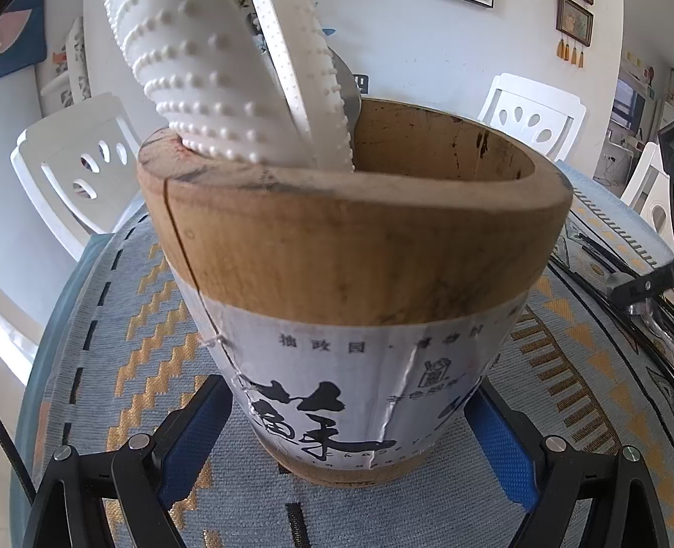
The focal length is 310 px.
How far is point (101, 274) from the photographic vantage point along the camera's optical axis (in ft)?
0.643

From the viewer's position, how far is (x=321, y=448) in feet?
0.238

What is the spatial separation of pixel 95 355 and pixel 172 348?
57mm

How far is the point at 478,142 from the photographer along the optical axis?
8.9 centimetres

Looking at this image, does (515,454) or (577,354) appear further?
(577,354)

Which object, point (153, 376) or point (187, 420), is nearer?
point (187, 420)

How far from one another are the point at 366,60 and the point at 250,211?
972 millimetres

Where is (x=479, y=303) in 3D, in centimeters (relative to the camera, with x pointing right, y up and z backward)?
(2.1, -0.4, -4.3)

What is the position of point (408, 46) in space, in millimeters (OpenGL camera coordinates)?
(216, 716, -759)

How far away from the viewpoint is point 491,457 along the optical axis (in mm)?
77

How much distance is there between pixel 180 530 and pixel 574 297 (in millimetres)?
284

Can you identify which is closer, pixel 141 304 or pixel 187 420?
pixel 187 420

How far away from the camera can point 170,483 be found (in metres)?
0.056

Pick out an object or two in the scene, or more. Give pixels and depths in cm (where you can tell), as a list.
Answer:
- metal utensil (352,94)
- patterned tablecloth (326,523): 9.0 cm
- wooden utensil holder (356,259): 3.7 cm

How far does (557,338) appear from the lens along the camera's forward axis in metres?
0.158

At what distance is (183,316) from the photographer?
17.0 cm

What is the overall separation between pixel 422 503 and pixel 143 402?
0.139m

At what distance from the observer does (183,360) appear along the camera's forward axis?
147mm
